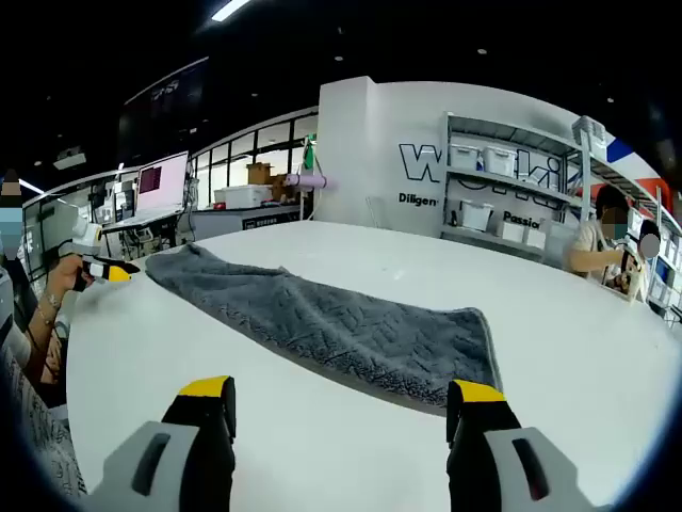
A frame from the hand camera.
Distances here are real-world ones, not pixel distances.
The spot at (374, 321) and the spot at (321, 396) sit about 12.2cm from each other.
The spot at (197, 217) and the spot at (183, 354) sit about 294.6cm from each other.
The spot at (239, 218) and the spot at (436, 236) sit about 221.9cm from each other.
